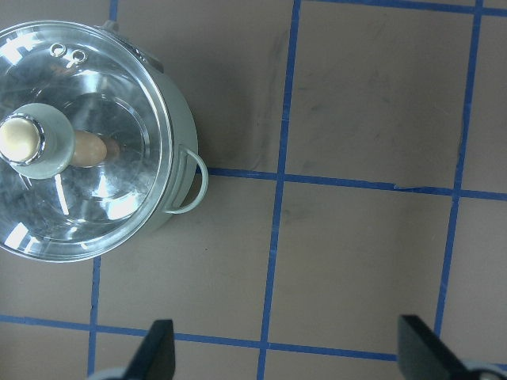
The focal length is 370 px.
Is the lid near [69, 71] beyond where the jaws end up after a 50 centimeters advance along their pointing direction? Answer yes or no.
no
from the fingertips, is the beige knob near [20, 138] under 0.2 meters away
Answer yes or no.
no
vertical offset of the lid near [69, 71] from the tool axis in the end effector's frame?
16.9 centimeters up
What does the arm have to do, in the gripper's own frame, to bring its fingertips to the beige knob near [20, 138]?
20.8 centimeters left; 8.8 centimeters up; 15.2 centimeters forward
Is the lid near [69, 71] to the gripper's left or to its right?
left
